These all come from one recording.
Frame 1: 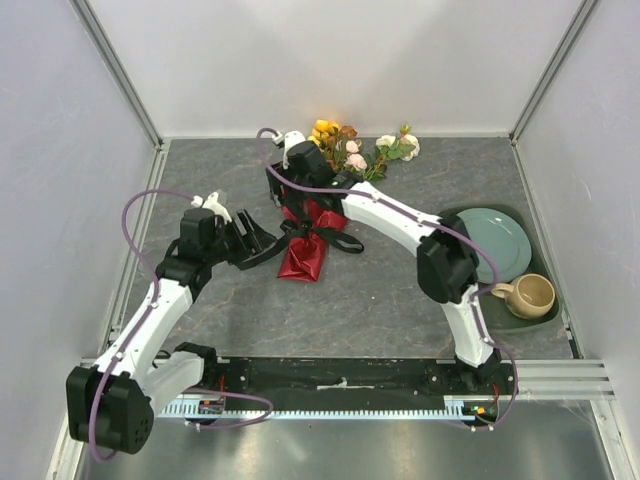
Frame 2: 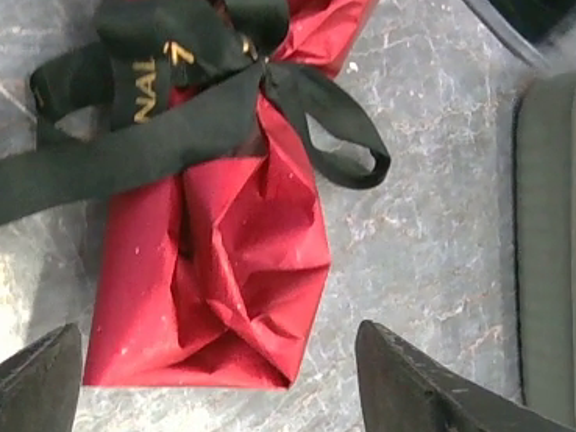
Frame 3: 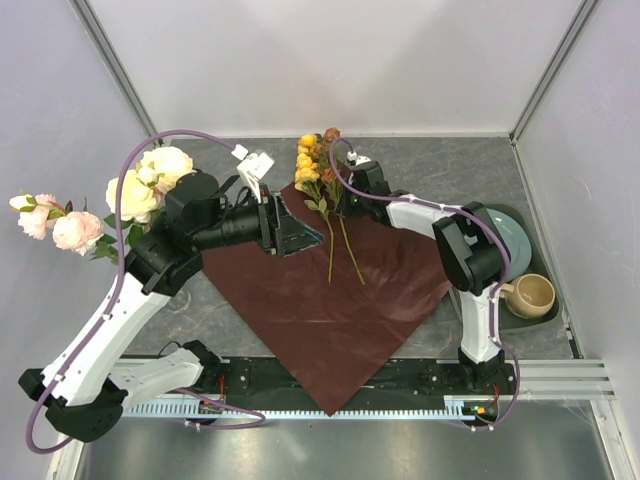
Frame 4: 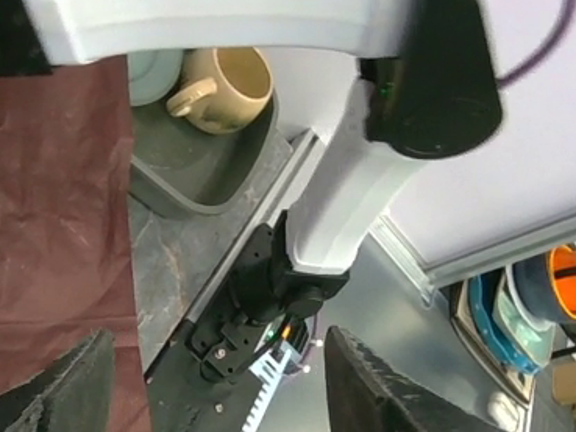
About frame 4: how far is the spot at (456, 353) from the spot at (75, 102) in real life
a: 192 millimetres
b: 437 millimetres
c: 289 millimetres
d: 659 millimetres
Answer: d
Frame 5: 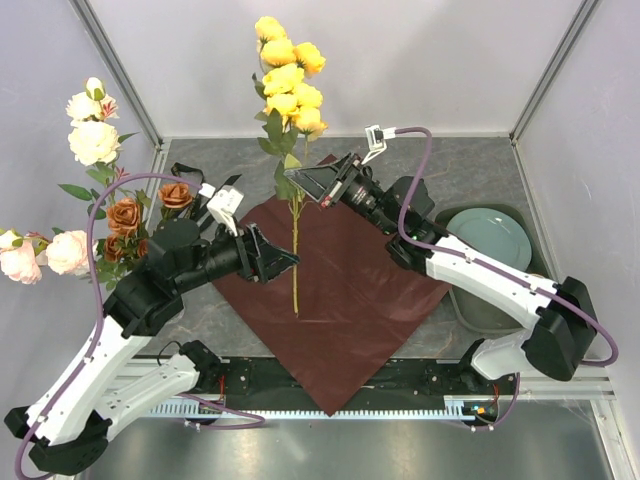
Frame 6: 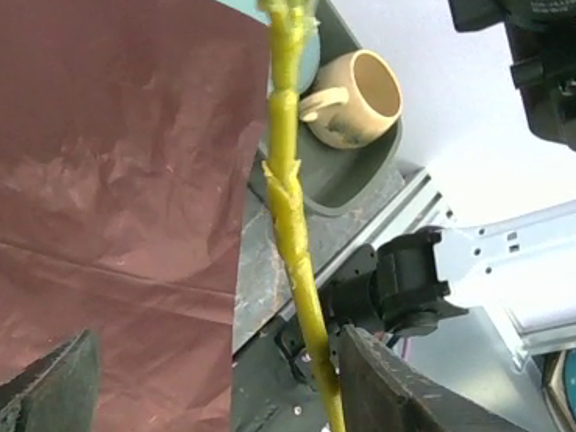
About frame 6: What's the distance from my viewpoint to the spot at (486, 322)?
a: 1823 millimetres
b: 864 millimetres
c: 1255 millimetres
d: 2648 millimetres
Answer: b
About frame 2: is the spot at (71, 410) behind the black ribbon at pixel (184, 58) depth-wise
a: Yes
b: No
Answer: b
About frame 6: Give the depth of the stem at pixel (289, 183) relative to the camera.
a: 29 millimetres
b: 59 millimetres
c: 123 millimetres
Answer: c
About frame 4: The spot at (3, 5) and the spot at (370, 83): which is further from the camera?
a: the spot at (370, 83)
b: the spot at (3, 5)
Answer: a
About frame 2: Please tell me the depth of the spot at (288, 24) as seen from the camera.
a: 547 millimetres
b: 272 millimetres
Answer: b
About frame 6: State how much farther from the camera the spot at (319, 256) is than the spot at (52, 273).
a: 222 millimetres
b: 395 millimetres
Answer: a
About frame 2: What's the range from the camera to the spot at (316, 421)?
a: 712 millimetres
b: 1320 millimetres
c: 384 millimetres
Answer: c
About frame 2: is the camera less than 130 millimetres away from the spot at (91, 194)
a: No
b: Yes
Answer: a
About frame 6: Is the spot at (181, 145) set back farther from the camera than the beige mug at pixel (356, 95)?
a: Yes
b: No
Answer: b
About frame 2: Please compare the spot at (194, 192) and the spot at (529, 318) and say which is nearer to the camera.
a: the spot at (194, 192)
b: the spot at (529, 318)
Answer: a
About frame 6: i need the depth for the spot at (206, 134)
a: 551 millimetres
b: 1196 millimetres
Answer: a
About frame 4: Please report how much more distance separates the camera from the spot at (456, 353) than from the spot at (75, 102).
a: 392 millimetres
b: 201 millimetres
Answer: a
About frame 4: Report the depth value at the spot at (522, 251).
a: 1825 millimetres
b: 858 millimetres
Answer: b
